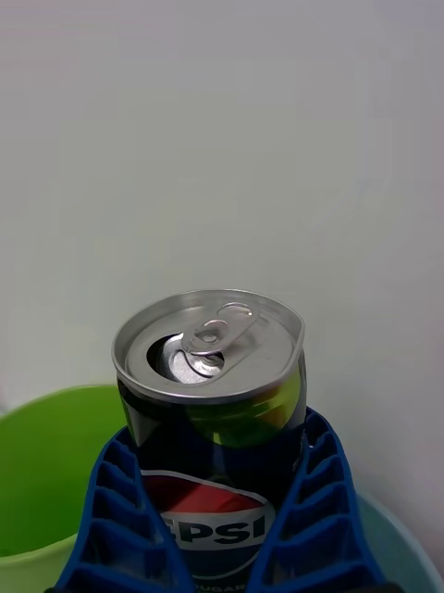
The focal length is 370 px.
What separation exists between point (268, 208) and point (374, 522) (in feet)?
0.597

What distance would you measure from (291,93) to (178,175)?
0.088 metres

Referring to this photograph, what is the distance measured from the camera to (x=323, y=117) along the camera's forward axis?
6.86 inches

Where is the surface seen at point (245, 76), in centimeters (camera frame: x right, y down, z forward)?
(1.4, -11.7, 19.0)

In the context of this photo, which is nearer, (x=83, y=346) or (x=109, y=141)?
(x=109, y=141)

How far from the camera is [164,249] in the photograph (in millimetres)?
267

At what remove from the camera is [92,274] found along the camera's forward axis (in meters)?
0.333

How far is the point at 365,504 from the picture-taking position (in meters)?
0.200

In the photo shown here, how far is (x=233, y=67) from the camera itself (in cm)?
19.2

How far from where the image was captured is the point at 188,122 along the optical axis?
22.0 centimetres

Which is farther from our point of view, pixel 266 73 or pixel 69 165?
pixel 69 165

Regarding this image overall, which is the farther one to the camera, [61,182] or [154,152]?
[61,182]

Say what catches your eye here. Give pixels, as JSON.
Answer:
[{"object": "can", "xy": [210, 409]}]

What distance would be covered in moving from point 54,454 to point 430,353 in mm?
328

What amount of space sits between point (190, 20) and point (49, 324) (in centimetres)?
33.9

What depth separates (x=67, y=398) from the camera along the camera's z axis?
1.100ft

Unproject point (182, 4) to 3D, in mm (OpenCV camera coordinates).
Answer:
(-20, -163, 198)

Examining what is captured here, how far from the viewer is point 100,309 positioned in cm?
34.6
